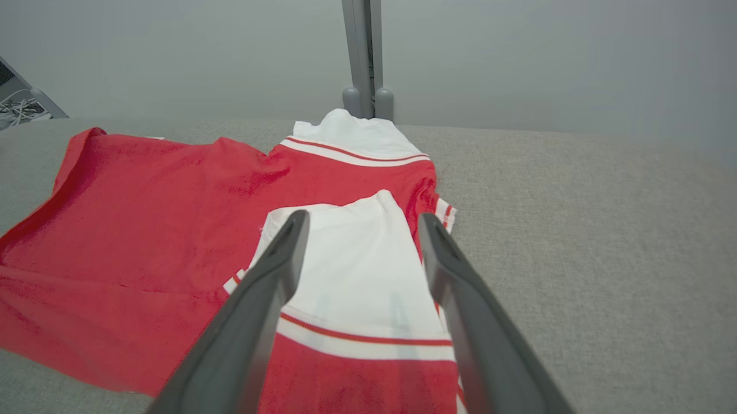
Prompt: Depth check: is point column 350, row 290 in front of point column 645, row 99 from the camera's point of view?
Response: yes

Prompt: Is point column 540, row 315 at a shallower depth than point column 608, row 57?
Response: yes

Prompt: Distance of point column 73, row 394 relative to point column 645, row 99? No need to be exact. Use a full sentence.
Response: Point column 73, row 394 lies at a distance from point column 645, row 99 of about 808 millimeters.

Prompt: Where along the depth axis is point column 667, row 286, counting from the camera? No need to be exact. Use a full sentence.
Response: Seen from the camera, point column 667, row 286 lies at a depth of 190 millimeters.

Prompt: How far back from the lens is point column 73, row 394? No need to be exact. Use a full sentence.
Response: Measured from the camera, point column 73, row 394 is 172 millimeters away.

